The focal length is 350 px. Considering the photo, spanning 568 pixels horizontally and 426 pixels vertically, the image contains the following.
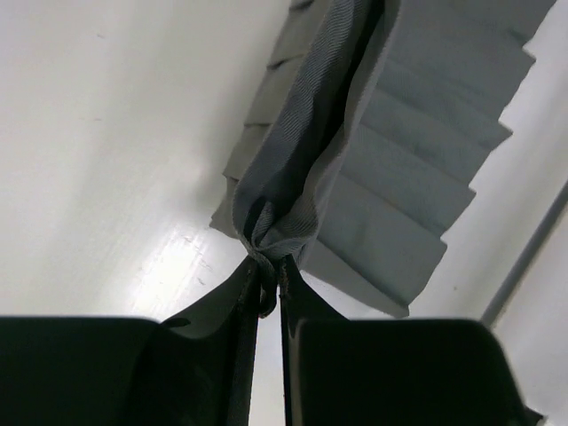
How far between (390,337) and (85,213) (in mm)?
312

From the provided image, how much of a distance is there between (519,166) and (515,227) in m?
0.062

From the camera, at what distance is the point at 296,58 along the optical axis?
0.256 meters

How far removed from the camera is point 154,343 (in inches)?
1.31

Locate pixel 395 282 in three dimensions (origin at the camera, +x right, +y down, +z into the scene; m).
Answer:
(0.100, 0.060, 0.313)

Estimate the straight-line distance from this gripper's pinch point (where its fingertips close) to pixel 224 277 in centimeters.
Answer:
17.7

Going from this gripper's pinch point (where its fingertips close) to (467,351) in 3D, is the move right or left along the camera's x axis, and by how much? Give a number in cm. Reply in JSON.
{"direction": "right", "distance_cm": 2.3}

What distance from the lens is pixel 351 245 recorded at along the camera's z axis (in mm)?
291

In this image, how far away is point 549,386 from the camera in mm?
382

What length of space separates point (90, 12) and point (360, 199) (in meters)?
0.259

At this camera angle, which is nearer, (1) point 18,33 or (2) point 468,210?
(1) point 18,33

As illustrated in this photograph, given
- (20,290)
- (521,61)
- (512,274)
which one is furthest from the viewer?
(512,274)

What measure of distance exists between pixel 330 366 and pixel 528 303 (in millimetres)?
423

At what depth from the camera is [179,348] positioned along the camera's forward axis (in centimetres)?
4.0

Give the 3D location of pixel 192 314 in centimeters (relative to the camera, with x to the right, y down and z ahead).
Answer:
(-2.1, 2.3, 8.1)

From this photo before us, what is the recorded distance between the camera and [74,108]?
27.7cm

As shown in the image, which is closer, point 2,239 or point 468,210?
point 2,239

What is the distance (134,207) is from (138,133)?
0.062 meters

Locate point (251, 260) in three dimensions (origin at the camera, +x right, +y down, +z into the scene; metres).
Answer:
(-0.012, 0.016, 0.130)

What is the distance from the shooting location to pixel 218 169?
0.979 feet

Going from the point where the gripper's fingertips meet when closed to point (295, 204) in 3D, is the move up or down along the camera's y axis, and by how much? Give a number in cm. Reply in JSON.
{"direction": "up", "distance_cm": 2.2}

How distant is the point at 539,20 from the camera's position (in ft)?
1.032

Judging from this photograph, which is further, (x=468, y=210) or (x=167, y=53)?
(x=468, y=210)

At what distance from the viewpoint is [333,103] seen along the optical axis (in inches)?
5.81

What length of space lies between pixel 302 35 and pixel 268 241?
0.613ft

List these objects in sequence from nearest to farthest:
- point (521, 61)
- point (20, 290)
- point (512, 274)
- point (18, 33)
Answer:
point (18, 33) < point (20, 290) < point (521, 61) < point (512, 274)

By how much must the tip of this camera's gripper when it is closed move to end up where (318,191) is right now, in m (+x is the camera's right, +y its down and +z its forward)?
(0.021, -0.028, 0.005)
